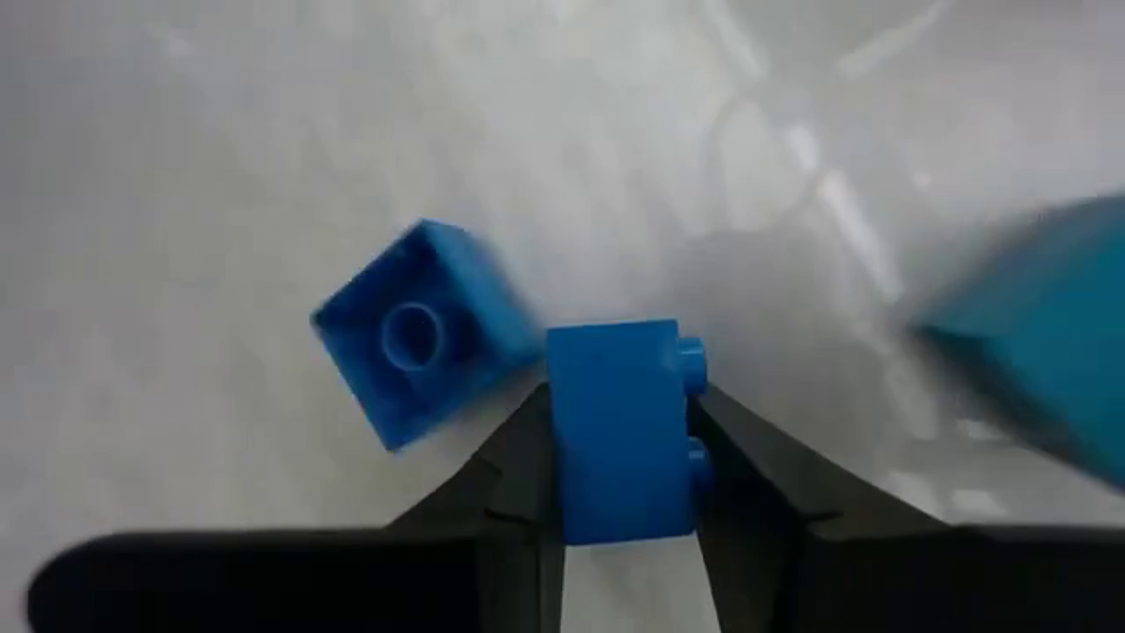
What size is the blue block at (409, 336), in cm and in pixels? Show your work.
Real span ≈ 3.8 cm
Endpoints: (345, 380), (500, 276)
Span in pixels = √((500 - 345)² + (380 - 276)²) = 187 px
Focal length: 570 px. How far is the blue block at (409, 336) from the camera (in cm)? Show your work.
Distance = focal length × real span / span in pixels = 570 × 3.8 / 187 = 11.6 cm
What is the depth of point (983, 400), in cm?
10.3
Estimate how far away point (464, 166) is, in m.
0.134
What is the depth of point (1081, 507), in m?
0.101
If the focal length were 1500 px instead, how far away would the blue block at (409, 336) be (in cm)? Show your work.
Distance = focal length × real span / span in pixels = 1500 × 3.8 / 187 = 30.5 cm
